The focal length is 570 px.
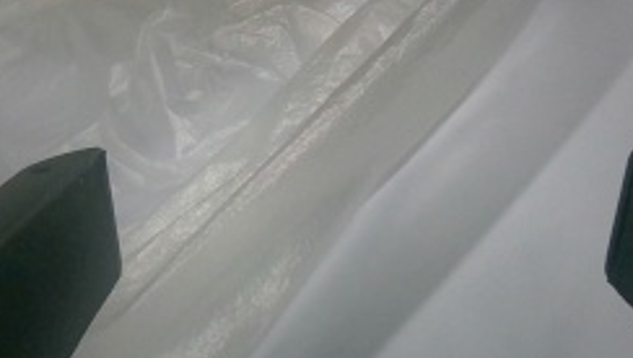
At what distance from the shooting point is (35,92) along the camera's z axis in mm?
195

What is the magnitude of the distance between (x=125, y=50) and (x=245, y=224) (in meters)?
0.099

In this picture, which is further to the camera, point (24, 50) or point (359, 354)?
point (24, 50)

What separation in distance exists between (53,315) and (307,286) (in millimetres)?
69

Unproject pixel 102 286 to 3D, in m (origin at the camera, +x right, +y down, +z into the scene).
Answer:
(-0.035, 0.018, 0.093)

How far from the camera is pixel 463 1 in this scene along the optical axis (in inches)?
8.92

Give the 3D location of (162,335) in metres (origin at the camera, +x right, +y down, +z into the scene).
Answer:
(-0.035, 0.036, 0.129)

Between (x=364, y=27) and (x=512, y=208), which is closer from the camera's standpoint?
(x=512, y=208)

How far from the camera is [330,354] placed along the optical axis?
12.5cm

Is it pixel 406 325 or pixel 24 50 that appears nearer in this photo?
pixel 406 325

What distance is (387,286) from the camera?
0.136m

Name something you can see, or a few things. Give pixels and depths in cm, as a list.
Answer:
- bag (164, 47): 21.0 cm

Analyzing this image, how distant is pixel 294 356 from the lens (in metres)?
0.124

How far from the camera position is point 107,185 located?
9.5cm

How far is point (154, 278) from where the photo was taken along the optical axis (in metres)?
0.139

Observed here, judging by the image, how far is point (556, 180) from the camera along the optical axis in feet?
0.522

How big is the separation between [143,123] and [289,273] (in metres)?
0.075

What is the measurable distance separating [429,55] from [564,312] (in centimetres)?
10.5
